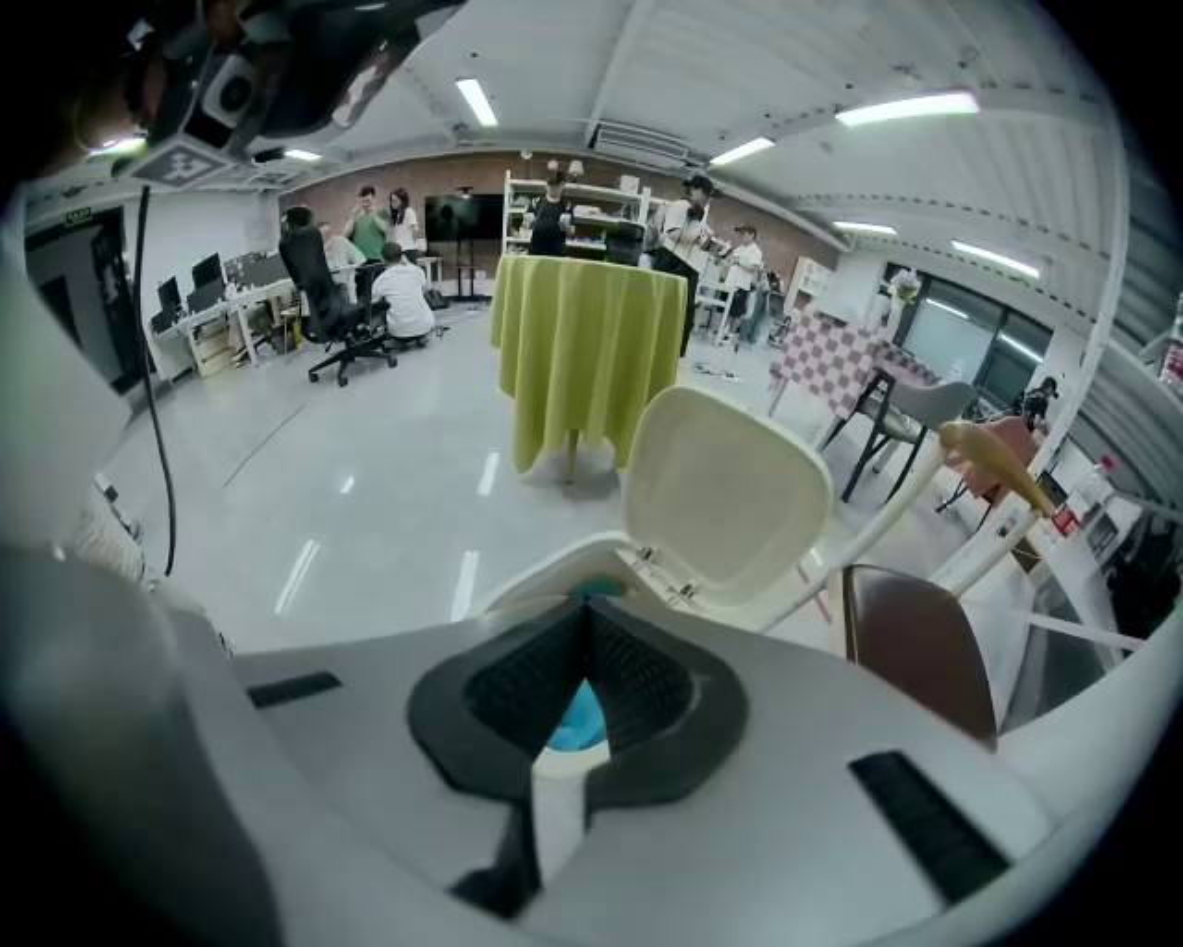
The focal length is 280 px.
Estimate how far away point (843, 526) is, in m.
1.011
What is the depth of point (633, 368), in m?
0.770
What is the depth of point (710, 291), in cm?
319.6
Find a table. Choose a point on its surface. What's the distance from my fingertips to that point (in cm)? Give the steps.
Where the fingertips would meet: at (573, 596), depth ≈ 10.7 cm
Table: at (588, 352), depth ≈ 72.1 cm
Forward = object depth - fingertip depth = 72.1 - 10.7 = 61.4 cm
Right of the fingertips ≈ 0.2 cm
Down from the fingertips ≈ -35.5 cm
Distance = √(forward² + right² + down²) = √(61.4² + 0.2² + (-35.5)²) = 70.9 cm
